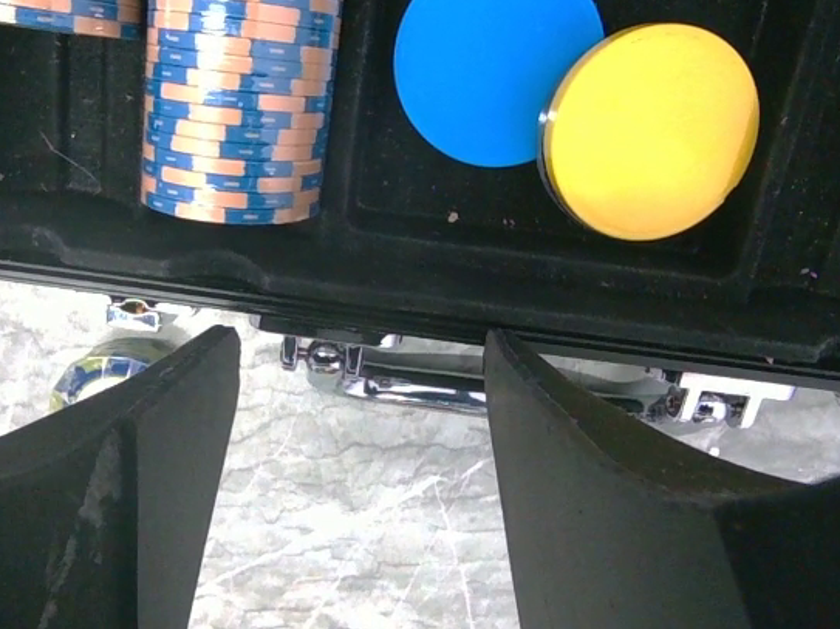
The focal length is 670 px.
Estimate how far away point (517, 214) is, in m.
0.173
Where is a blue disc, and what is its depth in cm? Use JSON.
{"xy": [500, 27], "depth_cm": 15.4}
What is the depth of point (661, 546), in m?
0.053
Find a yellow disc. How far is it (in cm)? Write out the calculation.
Location: (652, 119)
Edges: (600, 231), (701, 29)
Size in the image = √((701 − 600)² + (231 − 29)²) = 226 px
Real size ≈ 4.9 cm
Distance from the camera = focal length × real size / size in the image = 670 × 4.9 / 226 = 14.5 cm
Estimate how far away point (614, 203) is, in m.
0.157
